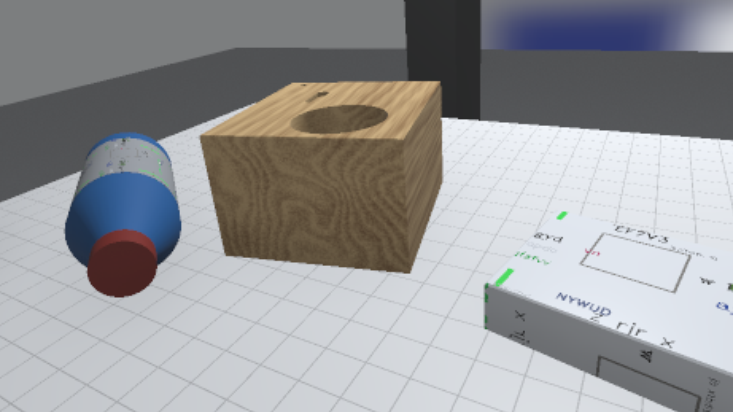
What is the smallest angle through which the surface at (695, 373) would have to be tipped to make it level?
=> 89°
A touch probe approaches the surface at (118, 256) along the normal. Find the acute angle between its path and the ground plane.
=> 0°
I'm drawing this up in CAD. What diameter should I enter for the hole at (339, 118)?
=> 2.2 inches
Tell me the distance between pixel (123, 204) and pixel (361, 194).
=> 4.8 inches
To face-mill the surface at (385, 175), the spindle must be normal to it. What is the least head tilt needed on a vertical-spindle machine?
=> 90°
